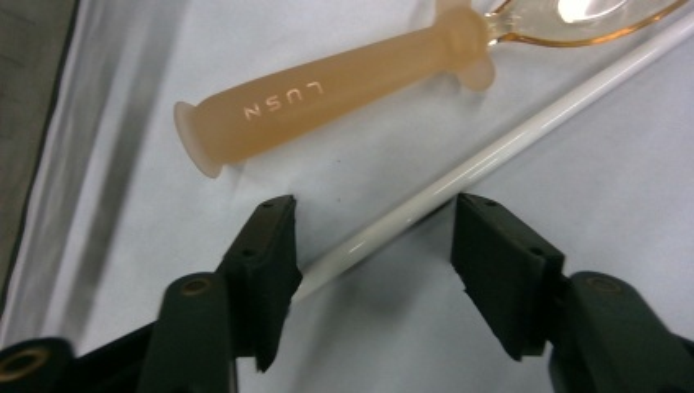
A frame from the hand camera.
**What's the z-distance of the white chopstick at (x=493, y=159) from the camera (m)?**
0.101 m

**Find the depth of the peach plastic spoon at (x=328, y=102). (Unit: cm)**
9.1 cm

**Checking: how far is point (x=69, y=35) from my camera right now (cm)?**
9.5 cm

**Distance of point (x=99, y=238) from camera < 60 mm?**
no

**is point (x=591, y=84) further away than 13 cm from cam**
no

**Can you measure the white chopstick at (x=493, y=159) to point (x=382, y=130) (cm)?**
3.3 cm

